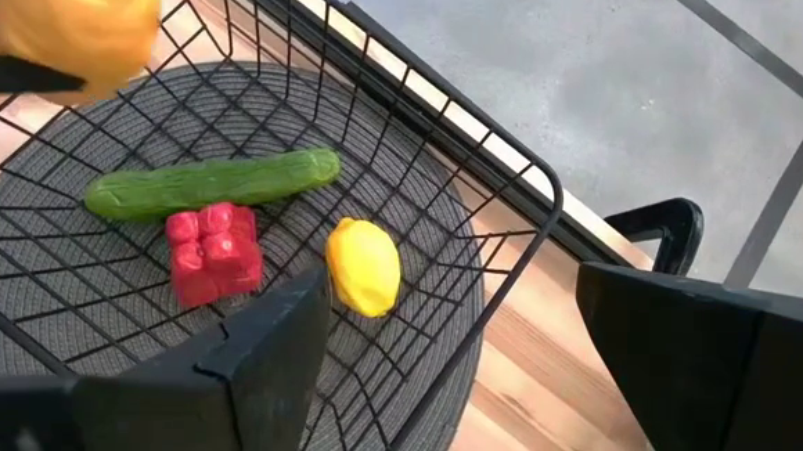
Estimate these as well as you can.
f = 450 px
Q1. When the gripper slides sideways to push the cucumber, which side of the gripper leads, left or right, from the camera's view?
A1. left

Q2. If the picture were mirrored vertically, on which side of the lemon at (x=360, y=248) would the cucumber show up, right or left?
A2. left

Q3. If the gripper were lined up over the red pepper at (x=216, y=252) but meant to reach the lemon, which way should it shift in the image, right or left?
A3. right

